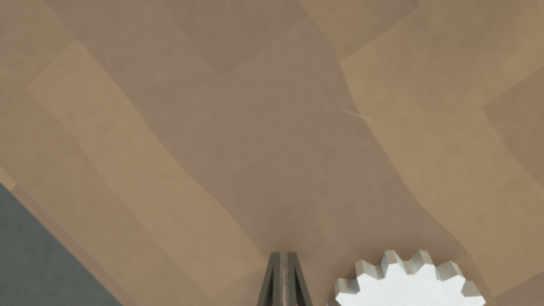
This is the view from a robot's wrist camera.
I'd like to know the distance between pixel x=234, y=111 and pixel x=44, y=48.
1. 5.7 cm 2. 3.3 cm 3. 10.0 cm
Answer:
1
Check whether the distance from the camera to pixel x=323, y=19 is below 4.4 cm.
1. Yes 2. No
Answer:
2
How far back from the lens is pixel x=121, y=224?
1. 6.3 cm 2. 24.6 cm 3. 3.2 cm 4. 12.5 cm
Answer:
4
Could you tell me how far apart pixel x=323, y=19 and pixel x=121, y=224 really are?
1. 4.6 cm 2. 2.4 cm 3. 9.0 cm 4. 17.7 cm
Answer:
3
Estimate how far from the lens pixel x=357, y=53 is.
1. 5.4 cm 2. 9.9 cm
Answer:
2
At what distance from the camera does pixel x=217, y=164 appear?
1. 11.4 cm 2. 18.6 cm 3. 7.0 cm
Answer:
1
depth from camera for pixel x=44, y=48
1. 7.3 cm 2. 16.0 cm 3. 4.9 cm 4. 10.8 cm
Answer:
4
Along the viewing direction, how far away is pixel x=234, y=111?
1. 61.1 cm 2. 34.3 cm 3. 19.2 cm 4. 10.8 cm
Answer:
4
